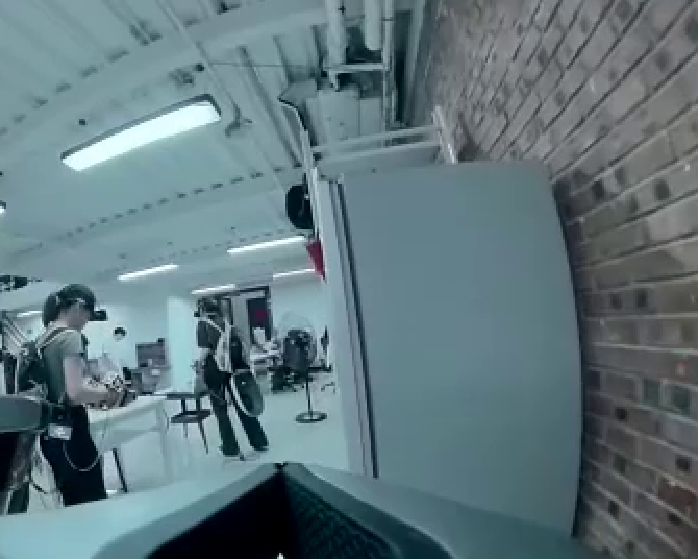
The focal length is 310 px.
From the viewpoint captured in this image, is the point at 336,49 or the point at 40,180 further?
the point at 40,180

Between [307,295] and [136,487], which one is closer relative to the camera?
[136,487]

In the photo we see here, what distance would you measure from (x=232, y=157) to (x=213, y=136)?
0.40 metres

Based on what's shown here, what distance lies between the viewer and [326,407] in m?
3.96

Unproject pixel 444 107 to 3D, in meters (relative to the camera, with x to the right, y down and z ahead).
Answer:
(0.473, -0.814, 1.425)

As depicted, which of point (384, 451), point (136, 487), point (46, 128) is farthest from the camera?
point (136, 487)

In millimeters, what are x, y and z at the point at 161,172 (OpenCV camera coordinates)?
(-1864, -1147, 2779)

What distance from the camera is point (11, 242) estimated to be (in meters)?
2.87

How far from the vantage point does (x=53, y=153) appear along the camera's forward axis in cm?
187.8

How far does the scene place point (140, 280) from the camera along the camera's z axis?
145.33 inches

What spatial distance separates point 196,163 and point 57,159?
1.33 m

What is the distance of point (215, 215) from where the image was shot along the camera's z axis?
3532mm

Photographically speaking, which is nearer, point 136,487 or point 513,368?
point 513,368

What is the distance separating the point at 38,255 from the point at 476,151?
538.3 centimetres

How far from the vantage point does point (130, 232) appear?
3389mm

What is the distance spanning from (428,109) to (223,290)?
10.223 ft

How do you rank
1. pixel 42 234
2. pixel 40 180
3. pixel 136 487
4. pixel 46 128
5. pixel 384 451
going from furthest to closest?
pixel 42 234
pixel 40 180
pixel 136 487
pixel 46 128
pixel 384 451

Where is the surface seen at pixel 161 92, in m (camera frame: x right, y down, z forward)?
(-1.252, -1.360, 1.806)

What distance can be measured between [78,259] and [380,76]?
445.0 centimetres

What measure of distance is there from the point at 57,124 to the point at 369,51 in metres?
2.02

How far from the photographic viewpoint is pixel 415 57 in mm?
1625

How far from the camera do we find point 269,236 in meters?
3.87

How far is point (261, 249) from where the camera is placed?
3787 millimetres
